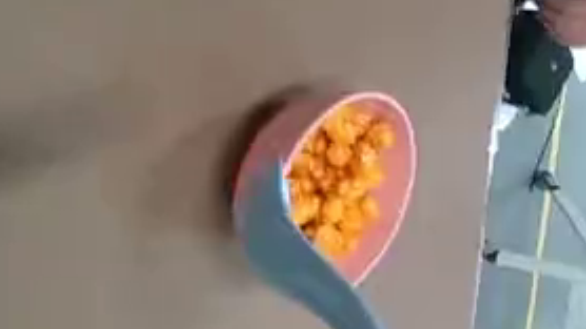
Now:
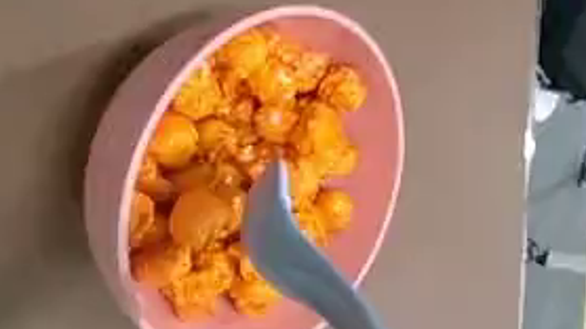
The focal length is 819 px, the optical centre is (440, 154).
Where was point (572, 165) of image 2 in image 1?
[526, 172]
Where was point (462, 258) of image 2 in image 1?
[437, 248]
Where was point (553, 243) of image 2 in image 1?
[504, 243]
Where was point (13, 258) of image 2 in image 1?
[189, 230]
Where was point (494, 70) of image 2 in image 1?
[469, 114]
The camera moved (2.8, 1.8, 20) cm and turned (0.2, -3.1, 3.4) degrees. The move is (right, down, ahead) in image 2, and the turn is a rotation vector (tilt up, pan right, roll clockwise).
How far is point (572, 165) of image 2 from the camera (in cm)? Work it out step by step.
Same point in image 1: (526, 172)
Lens distortion: small
Corrected for the turn = (526, 172) rotated by (-0.2, 3.1, -3.4) degrees = (572, 169)
Shift in y = 169 - 165 = 4 px, too small to triangulate
Depth ≈ 287.6 cm
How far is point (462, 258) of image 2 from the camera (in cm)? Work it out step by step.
Same point in image 1: (437, 248)
Lens distortion: small
Corrected for the turn = (437, 248) rotated by (-0.2, 3.1, -3.4) degrees = (487, 250)
Shift in x = 487 - 462 = 25 px
Pixels from centre = 487 - 440 = 47 px
Depth = (focal length * move right - pixels from centre * move ahead) / shift = (819 * 2.8 - 47 * 20) / 25 = (2293.2 - 940) / 25 = 1353.2 / 25 = 54.1 cm
